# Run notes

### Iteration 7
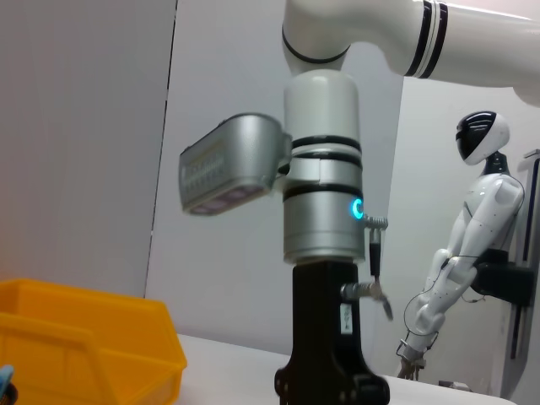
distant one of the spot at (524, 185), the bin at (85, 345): spot at (524, 185)
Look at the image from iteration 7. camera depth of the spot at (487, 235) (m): 1.8

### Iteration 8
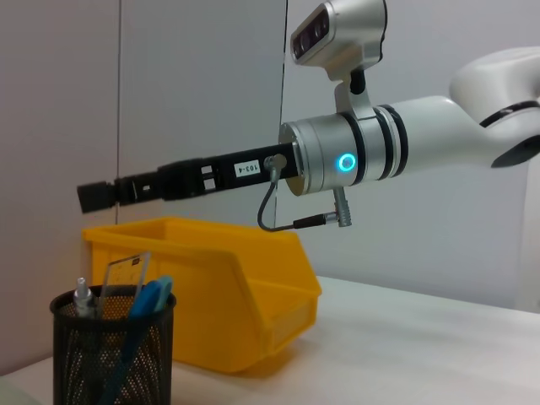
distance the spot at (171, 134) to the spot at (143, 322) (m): 0.4
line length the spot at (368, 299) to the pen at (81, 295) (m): 0.5

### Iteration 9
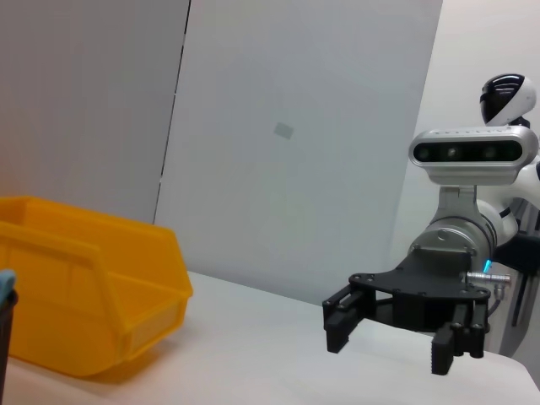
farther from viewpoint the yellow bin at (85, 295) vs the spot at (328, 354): spot at (328, 354)
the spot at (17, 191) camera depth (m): 0.6
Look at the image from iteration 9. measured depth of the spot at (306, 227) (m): 0.8
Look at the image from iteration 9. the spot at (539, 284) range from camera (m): 1.8
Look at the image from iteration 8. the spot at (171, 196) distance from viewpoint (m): 0.4
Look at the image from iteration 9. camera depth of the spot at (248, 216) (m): 0.9
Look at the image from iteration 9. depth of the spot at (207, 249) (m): 0.9
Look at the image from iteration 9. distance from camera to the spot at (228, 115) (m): 0.9
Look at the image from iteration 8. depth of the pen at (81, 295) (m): 0.3
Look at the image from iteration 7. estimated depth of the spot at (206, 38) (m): 0.9
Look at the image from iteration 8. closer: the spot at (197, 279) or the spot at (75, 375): spot at (75, 375)
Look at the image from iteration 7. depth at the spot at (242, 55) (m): 0.9
